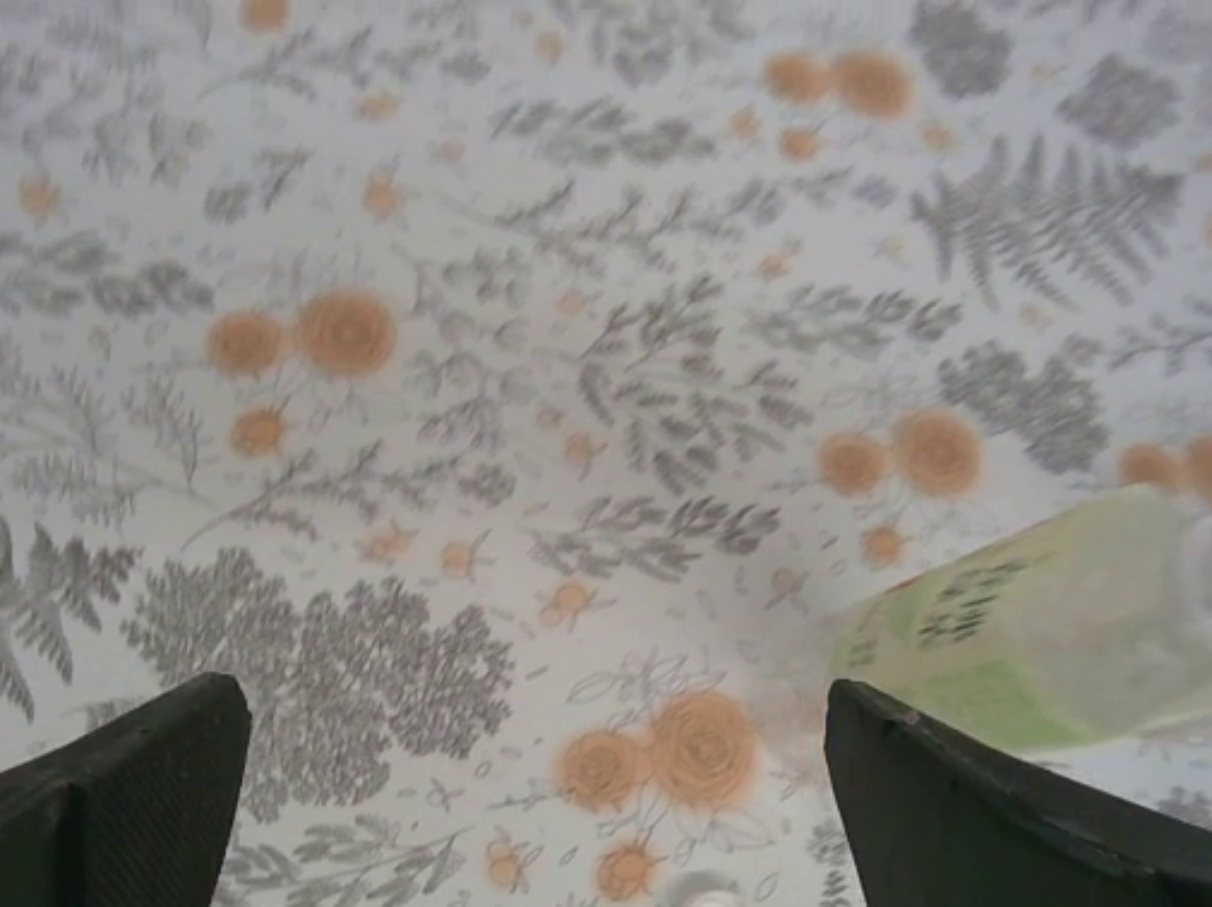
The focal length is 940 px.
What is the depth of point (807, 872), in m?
0.362
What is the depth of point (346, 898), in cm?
33.6
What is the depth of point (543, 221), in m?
0.415
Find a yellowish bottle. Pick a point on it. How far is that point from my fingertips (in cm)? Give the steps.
Where the fingertips would meet: pixel (531, 696), depth ≈ 14.9 cm
Yellowish bottle: pixel (1062, 637), depth ≈ 20.5 cm
Ahead = object depth - fingertip depth = 20.5 - 14.9 = 5.6 cm
Right of the fingertips ≈ 11.7 cm
Down from the fingertips ≈ -0.6 cm
Distance = sqrt(ahead^2 + right^2 + down^2) = sqrt(5.6^2 + 11.7^2 + (-0.6)^2) = 13.0 cm
